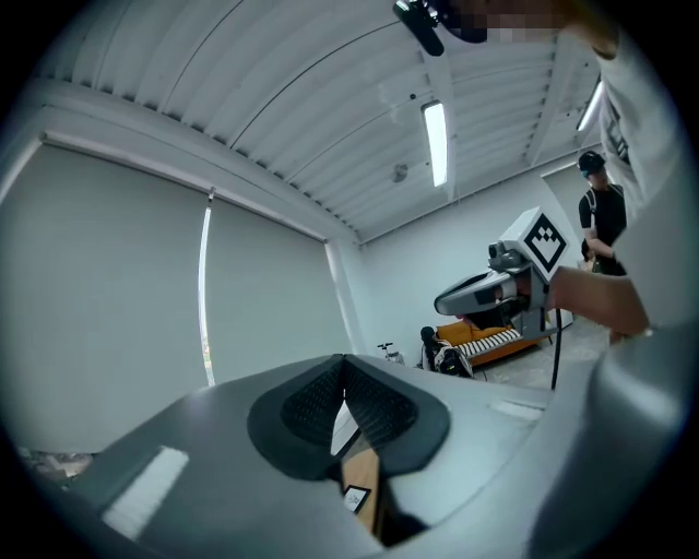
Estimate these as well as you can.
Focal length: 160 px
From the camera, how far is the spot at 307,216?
about 2.07 m
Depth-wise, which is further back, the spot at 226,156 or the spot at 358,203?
the spot at 358,203
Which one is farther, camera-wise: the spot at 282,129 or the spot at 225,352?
the spot at 282,129
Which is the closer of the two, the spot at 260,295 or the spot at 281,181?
the spot at 260,295
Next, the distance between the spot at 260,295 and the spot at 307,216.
about 1.23 m
